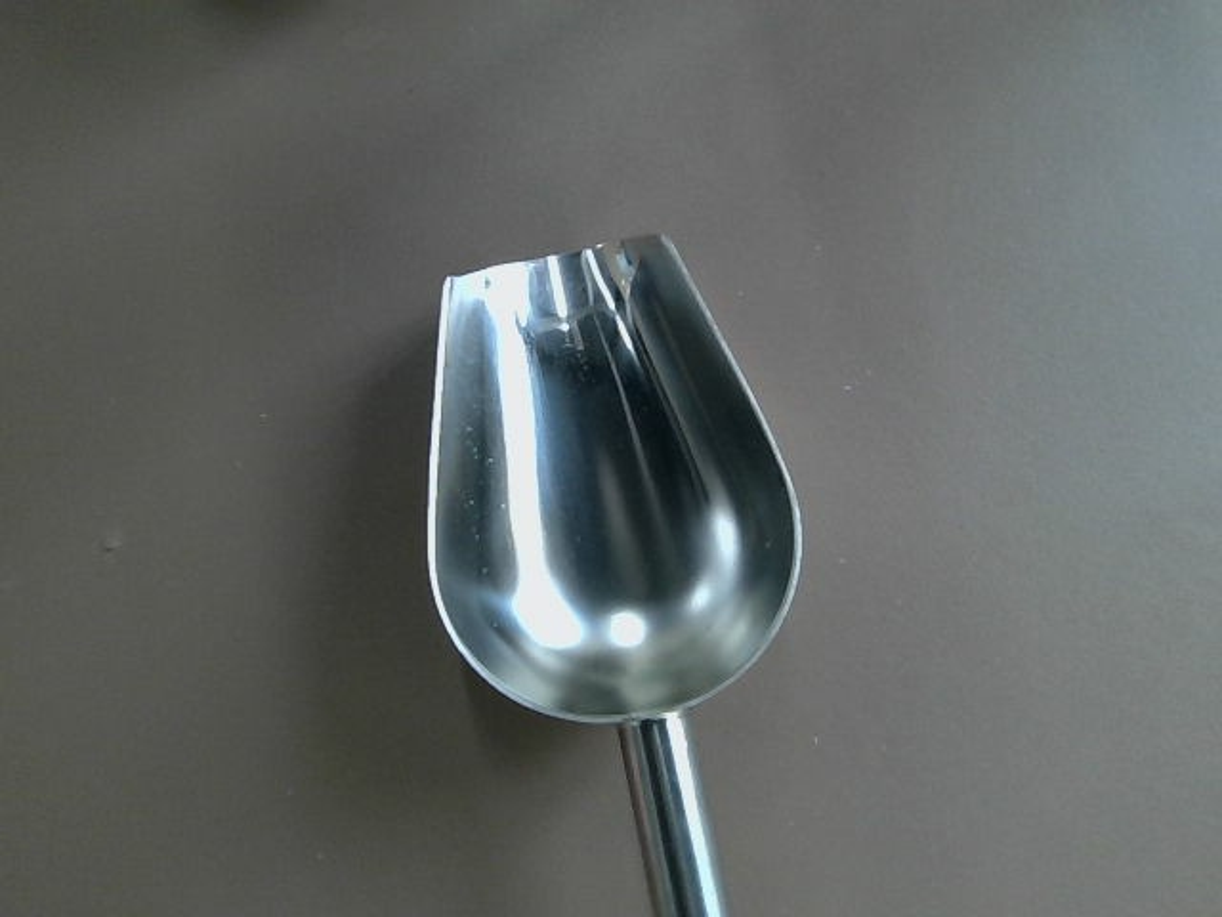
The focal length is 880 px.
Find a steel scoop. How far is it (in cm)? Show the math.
Position in the image: (613, 511)
Opposite edges: (432, 575), (795, 575)
Span in pixels = 795 − 432 = 363 px
Real span ≈ 10.1 cm
Distance from the camera = focal length × real span ÷ span in pixels = 880 × 10.1 ÷ 363 = 24.5 cm
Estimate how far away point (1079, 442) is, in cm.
27.3
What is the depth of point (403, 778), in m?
0.264
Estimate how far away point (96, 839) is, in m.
0.264
